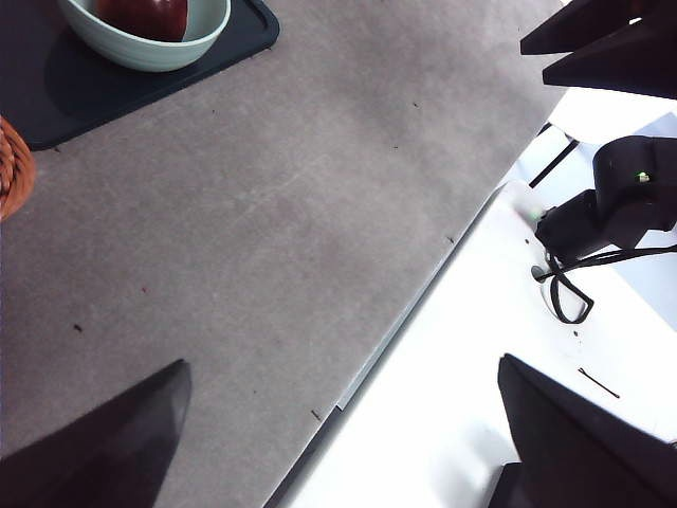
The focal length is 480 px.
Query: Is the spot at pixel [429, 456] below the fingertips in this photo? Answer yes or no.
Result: Yes.
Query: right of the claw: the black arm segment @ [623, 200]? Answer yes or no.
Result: Yes.
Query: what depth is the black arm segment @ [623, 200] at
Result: 0.418 m.
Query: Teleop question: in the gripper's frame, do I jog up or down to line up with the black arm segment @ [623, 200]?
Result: Down.
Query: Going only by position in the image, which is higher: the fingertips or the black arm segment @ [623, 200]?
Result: The black arm segment @ [623, 200].
